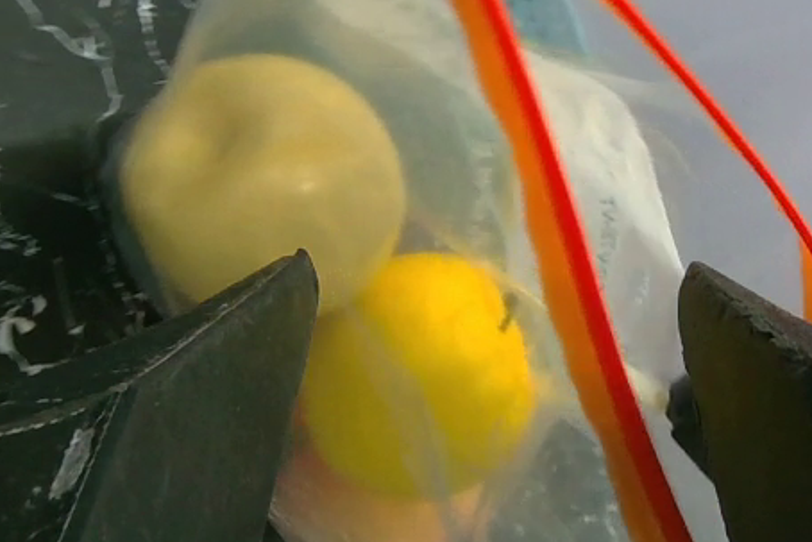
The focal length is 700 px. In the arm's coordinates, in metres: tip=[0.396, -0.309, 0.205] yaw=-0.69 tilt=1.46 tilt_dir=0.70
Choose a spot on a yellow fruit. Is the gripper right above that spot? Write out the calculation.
Yellow fruit: pixel (260, 160)
Going straight down, the gripper lands at: (22, 372)
Error right in the picture ~ -0.012 m, ignoring height (the point only appears right of the landing spot because of the viewpoint)
Error up in the picture ~ 0.042 m
Picture right, in the arm's axes = (cos(yaw), sin(yaw)) = (cos(-0.69), sin(-0.69)) = (0.771, -0.637)
Picture up, in the arm's axes = (-sin(yaw), cos(yaw)) = (0.637, 0.771)
Move = error right * picture right + error up * picture up = -0.012 * (0.771, -0.637) + 0.042 * (0.637, 0.771) = (0.018, 0.040) m
New position = tip + move = (0.396, -0.309) + (0.018, 0.040) = (0.414, -0.269) m
Distance to move = sqrt(0.018**2 + 0.040**2) = 0.044 m
Lined up (within 0.02 m)? 0.044 >= 0.02, so no
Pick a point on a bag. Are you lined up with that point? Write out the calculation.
Bag: pixel (431, 401)
Going straight down, the gripper lands at: (22, 372)
Error right in the picture ~ 0.050 m
Error up in the picture ~ -0.013 m
Picture right, in the arm's axes = (cos(yaw), sin(yaw)) = (cos(-0.69), sin(-0.69)) = (0.771, -0.637)
Picture up, in the arm's axes = (-sin(yaw), cos(yaw)) = (0.637, 0.771)
Move = error right * picture right + error up * picture up = 0.050 * (0.771, -0.637) + (-0.013) * (0.637, 0.771) = (0.030, -0.042) m
New position = tip + move = (0.396, -0.309) + (0.030, -0.042) = (0.426, -0.351) m
Distance to move = sqrt(0.030**2 + (-0.042)**2) = 0.052 m
Lined up (within 0.02 m)? 0.052 >= 0.02, so no
